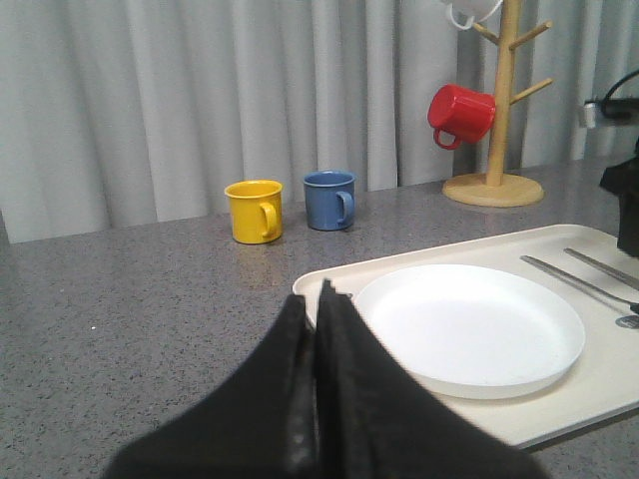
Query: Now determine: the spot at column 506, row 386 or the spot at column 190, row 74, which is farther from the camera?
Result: spot at column 190, row 74
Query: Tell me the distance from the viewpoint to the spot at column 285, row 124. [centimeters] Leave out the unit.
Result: 78.1
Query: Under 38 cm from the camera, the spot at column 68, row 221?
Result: no
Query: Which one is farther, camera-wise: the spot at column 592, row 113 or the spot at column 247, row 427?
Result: spot at column 592, row 113
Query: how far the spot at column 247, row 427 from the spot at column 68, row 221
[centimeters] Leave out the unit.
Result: 73.1
